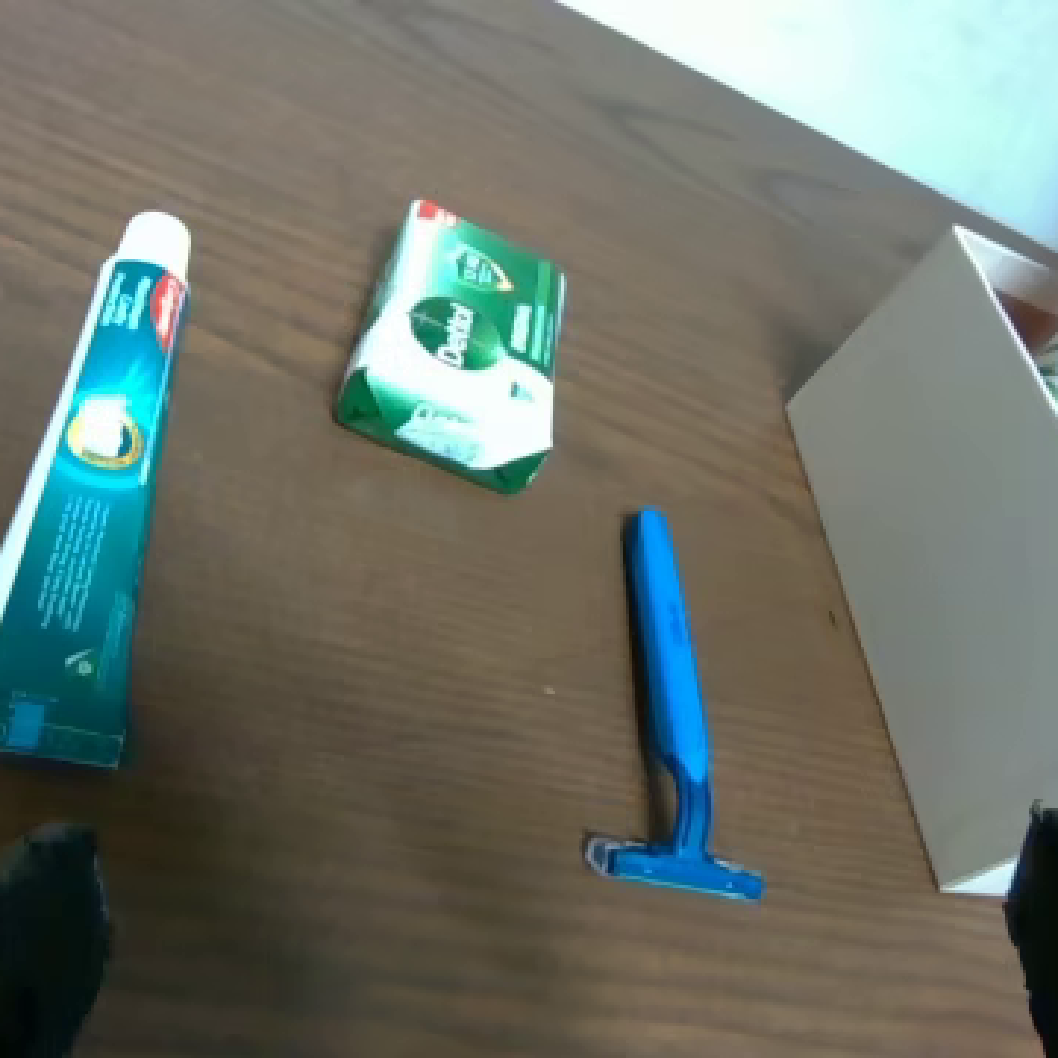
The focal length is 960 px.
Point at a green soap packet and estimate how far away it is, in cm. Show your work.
Pixel: (445, 395)
Endpoints: (371, 308), (551, 381)
Apparent span = √((551 - 371)² + (381 - 308)²) = 194 px
True span ≈ 5.4 cm
Depth = focal length × true span / apparent span = 960 × 5.4 / 194 = 26.7 cm
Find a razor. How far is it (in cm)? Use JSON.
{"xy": [671, 865], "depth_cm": 21.7}
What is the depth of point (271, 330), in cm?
27.5
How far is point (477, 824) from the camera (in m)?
0.21
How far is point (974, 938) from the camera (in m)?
0.26
